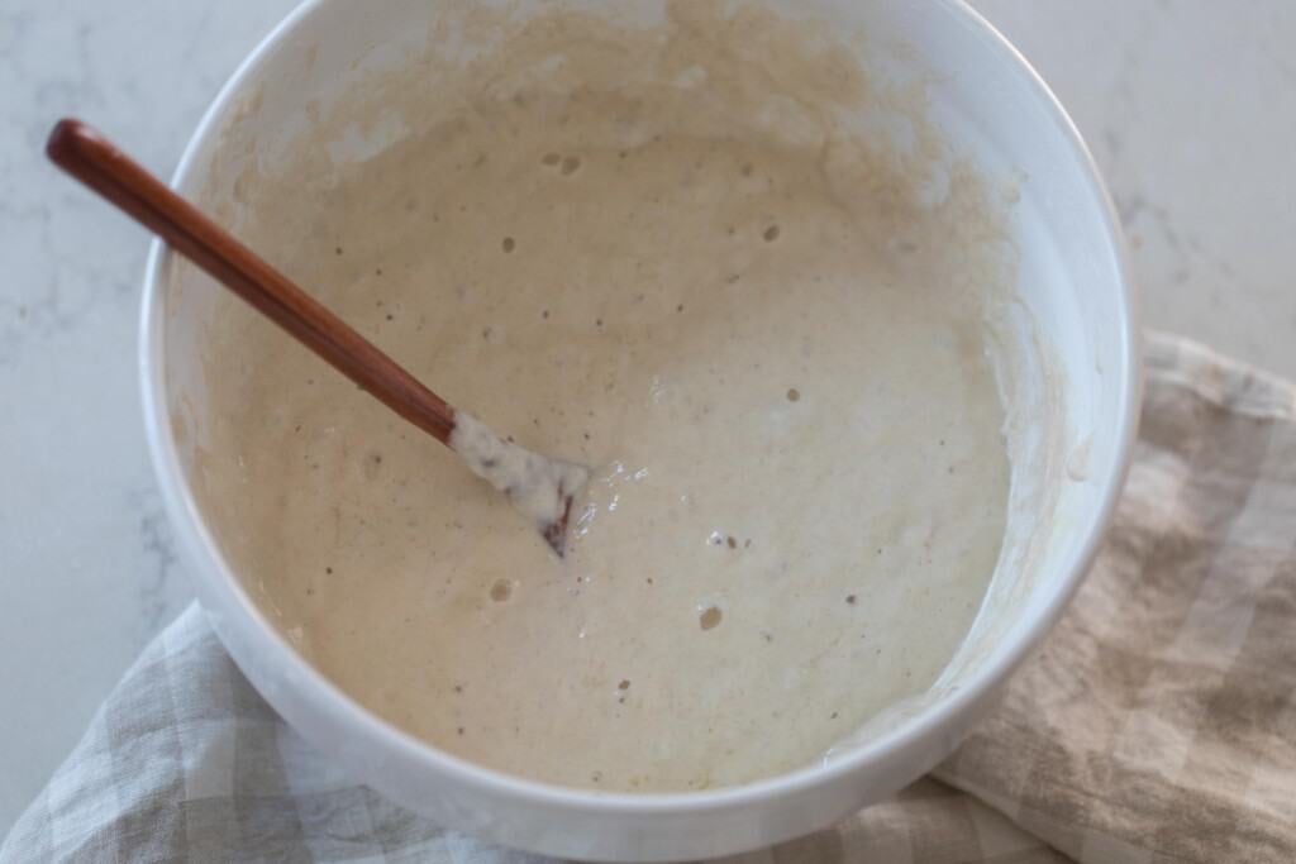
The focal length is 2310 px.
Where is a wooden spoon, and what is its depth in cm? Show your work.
Location: (318, 329)
Edges: (53, 130), (571, 511)
Apparent size = √((571 − 53)² + (511 − 130)²) = 643 px
Actual size ≈ 16.0 cm
Depth = focal length × actual size / apparent size = 2310 × 16.0 / 643 = 57.5 cm
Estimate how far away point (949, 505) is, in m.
0.667
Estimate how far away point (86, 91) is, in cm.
75.0
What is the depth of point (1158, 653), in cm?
66.7
